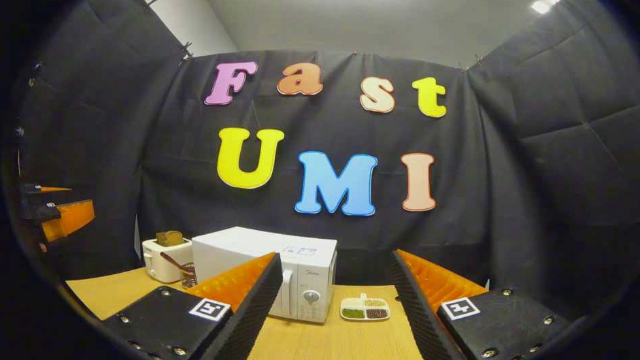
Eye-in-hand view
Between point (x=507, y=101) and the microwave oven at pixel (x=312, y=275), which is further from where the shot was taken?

Point (x=507, y=101).

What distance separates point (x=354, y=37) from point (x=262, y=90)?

175.1 centimetres.

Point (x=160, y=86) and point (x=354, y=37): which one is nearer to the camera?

Point (x=160, y=86).

